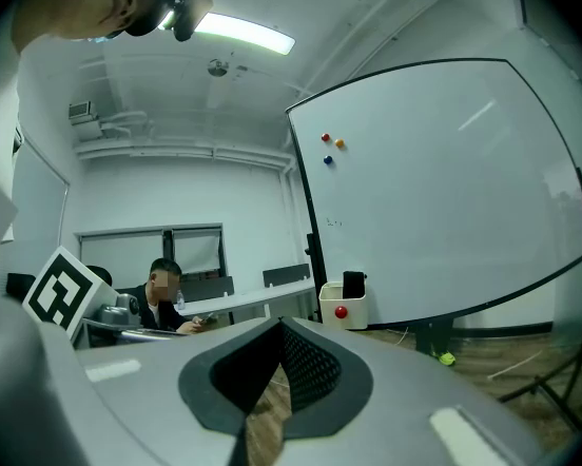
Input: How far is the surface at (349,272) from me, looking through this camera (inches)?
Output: Approximately 15.2 inches.
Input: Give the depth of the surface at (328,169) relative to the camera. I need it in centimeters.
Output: Estimated at 51.5 centimeters.
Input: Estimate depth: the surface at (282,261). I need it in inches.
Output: The camera is 100.3 inches from the surface at (282,261).
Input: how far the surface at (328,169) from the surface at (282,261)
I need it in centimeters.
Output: Estimated: 216.0 centimeters.
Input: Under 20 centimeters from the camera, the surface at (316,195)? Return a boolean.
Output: False
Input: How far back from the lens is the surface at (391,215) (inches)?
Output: The surface at (391,215) sits about 16.3 inches away.
